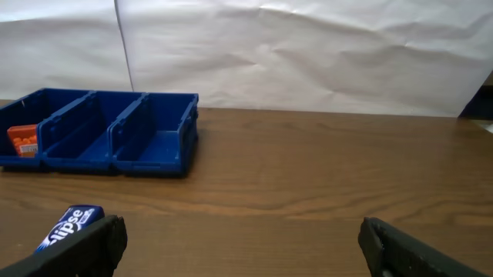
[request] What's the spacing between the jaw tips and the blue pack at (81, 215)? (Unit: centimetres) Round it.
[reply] about 26 cm
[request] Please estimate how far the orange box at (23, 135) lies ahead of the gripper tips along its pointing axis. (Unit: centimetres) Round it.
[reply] about 25 cm
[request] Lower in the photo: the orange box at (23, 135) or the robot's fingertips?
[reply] the robot's fingertips
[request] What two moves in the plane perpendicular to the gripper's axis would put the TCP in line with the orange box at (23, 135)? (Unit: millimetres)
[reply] 335 mm left and 96 mm down
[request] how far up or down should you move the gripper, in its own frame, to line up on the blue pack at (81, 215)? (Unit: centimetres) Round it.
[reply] 13 cm down
